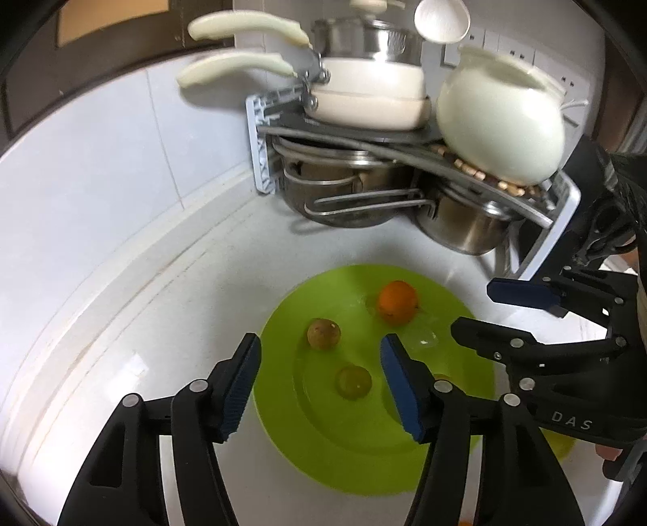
**Question:** Nudging the white round pot located at 500,108 so it sits nearer the image's vertical centre line means moving it which way, left or right?
**Answer:** Left.

**Question:** Where should a text box go to avoid covering the white round pot located at 500,108, left or right?
**Answer:** Left.

